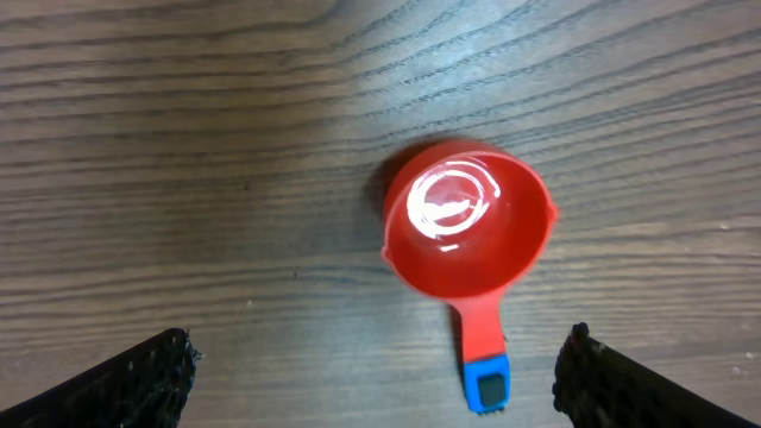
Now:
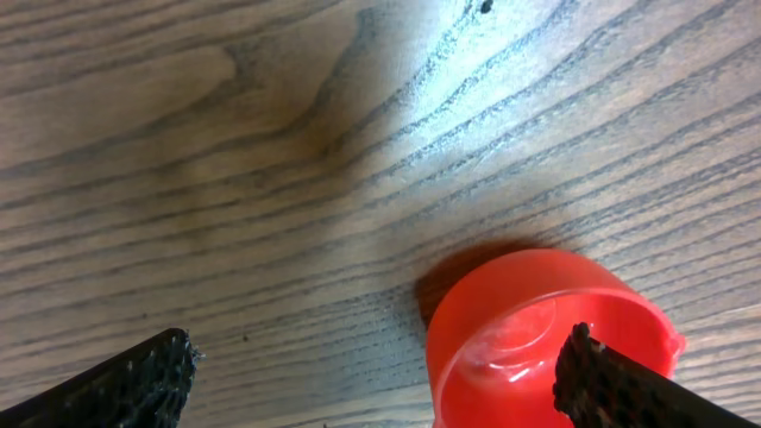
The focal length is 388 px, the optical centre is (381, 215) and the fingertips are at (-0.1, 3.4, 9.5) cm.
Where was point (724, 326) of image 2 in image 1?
[599, 239]
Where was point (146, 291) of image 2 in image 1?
[177, 135]
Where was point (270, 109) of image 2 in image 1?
[301, 5]
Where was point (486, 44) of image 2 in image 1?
out of view
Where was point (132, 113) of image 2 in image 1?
out of view
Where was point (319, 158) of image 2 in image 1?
[329, 50]
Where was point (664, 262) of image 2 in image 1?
[563, 180]
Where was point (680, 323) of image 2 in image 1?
[568, 232]
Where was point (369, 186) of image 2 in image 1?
[362, 79]
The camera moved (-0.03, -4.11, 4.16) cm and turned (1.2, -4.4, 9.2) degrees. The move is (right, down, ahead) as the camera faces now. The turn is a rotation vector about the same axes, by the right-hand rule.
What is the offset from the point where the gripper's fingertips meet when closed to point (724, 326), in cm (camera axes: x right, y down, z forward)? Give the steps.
In image 1: (599, 239)
Lens distortion: small
With the camera's turn undone = (599, 239) rotated by (-1.2, 4.4, -9.2) degrees = (642, 209)
Shift in y = 209 - 326 = -117 px
Pixels from centre = 209 - 215 = -6 px
Depth = (focal length * move down - pixels from centre * move ahead) / shift = (388 * (-4.11) - (-6) * 4.16) / (-117) = (-1594.68 - (-24.96)) / (-117) = -1569.72 / (-117) = 13.4 cm
Right of the camera ~ 12.0 cm
Down from the camera ~ 3.9 cm
From the fingertips = (right, down, depth) - fingertips = (12.0, 3.9, 13.4) - (-0.1, 3.4, 9.5) = (12.1, 0.5, 3.9) cm
Between the fingers? no
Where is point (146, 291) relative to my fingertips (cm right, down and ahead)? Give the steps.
In image 1: (177, 135)
Lens distortion: small
With the camera's turn undone = (177, 135) rotated by (-1.2, 4.4, -9.2) degrees = (205, 176)
Shift in y = 176 - 291 = -115 px
Pixels from centre = 176 - 215 = -39 px
Depth = (focal length * move down - pixels from centre * move ahead) / shift = (388 * (-4.11) - (-39) * 4.16) / (-115) = (-1594.68 - (-162.24)) / (-115) = -1432.44 / (-115) = 12.5 cm
Right of the camera = (x - centre x) * depth / focal length = (146 - 381) * 12.5 / 388 = -7.6 cm
Down from the camera = (y - centre y) * depth / focal length = (291 - 215) * 12.5 / 388 = 2.4 cm
From the fingertips = (right, down, depth) - fingertips = (-7.6, 2.4, 12.5) - (-0.1, 3.4, 9.5) = (-7.5, -1.0, 3.0) cm
Between the fingers? no
